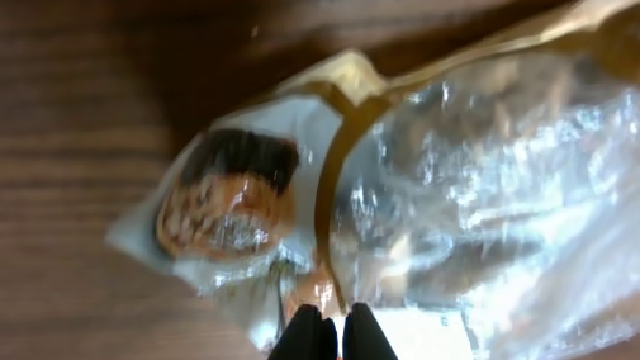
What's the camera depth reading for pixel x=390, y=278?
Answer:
approximately 115 millimetres
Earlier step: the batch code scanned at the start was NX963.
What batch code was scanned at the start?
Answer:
NX963
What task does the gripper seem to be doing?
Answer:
Reaching for a plastic packet
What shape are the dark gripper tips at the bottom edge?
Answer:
Pointed, like narrow triangles
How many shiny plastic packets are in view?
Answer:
One
